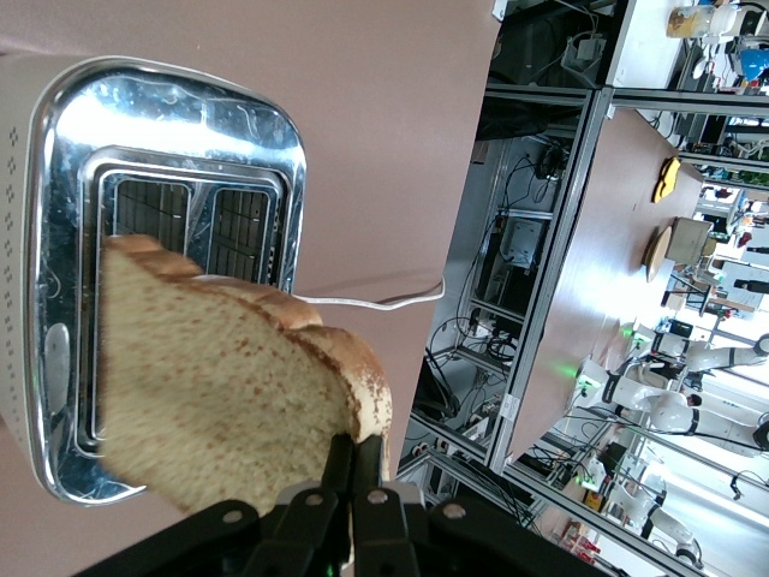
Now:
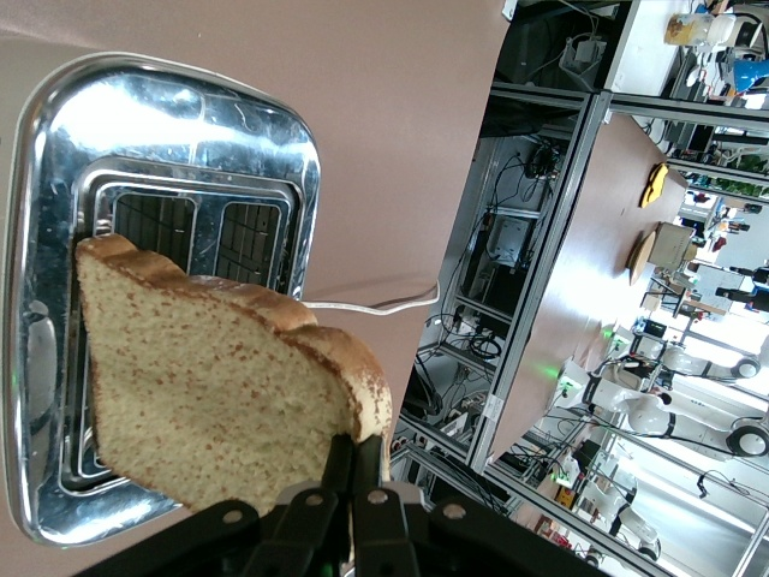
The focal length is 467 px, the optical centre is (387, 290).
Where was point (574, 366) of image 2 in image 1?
[593, 364]
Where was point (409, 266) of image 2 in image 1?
[412, 263]
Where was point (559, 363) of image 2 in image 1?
[577, 362]
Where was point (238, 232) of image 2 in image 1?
[234, 221]
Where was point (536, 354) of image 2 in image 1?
[551, 352]
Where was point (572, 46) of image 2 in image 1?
[573, 45]
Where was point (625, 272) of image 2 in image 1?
[641, 269]
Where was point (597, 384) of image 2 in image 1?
[617, 381]
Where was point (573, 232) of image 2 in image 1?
[582, 228]
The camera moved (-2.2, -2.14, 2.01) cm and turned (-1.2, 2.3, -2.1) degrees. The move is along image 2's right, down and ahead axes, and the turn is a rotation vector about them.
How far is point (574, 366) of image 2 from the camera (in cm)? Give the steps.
Match in image 1: (593, 364)
Lens distortion: small
Without the rotation = (593, 364) rotated by (1.2, -2.3, 2.1) degrees = (568, 360)
Shift in x = 568 - 574 = -6 px, too small to triangulate
Estimated depth ≈ 203.2 cm
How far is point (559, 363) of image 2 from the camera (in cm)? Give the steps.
Match in image 1: (577, 362)
Lens distortion: small
Without the rotation = (577, 362) rotated by (1.2, -2.3, 2.1) degrees = (552, 357)
Shift in x = 552 - 559 = -7 px, too small to triangulate
Estimated depth ≈ 191.2 cm
